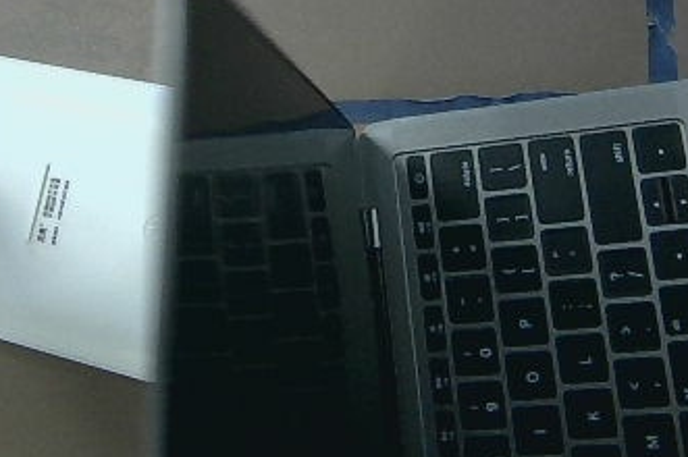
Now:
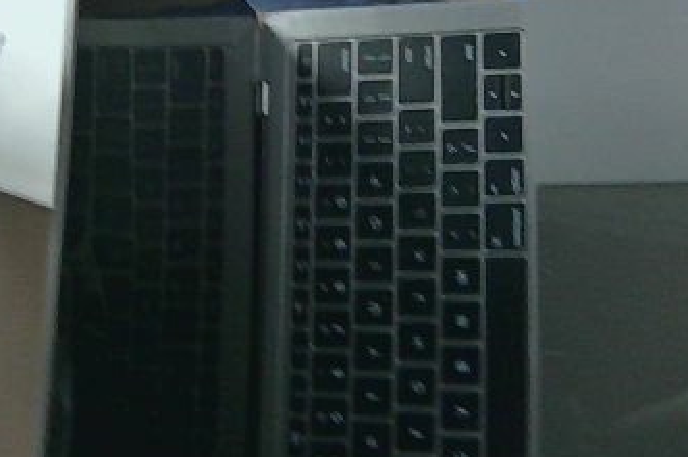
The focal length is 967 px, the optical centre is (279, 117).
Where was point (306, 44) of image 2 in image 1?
[416, 157]
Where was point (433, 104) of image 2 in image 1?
[582, 221]
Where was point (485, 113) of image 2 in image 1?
[650, 227]
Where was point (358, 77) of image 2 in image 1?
[485, 194]
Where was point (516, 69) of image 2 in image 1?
[681, 170]
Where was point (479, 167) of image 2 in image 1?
[652, 297]
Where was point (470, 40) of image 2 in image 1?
[618, 137]
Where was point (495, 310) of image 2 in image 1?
out of view
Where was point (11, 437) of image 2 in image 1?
out of view
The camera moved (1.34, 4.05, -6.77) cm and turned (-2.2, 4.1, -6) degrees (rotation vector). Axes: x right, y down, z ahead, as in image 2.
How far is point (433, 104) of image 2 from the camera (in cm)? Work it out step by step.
Same point in image 1: (582, 221)
Lens distortion: small
Corrected for the turn = (582, 221) rotated by (2.2, -4.1, 6) degrees = (496, 209)
Disparity in y = 209 - 104 = 105 px
Pixels from centre = 209 - 117 = 92 px
Depth = (focal length · move down - pixels from centre · move ahead) / disparity = (967 · 4.05 - 92 · (-6.77)) / 105 = (3916.35 - (-622.84)) / 105 = 4539.19 / 105 = 43.2 cm
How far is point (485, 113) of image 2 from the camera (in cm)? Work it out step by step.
Same point in image 1: (650, 227)
Lens distortion: small
Corrected for the turn = (650, 227) rotated by (2.2, -4.1, 6) degrees = (560, 221)
Disparity in y = 221 - 113 = 108 px
Pixels from centre = 221 - 117 = 104 px
Depth = (focal length · move down - pixels from centre · move ahead) / disparity = (967 · 4.05 - 104 · (-6.77)) / 108 = (3916.35 - (-704.08)) / 108 = 4620.43 / 108 = 42.8 cm
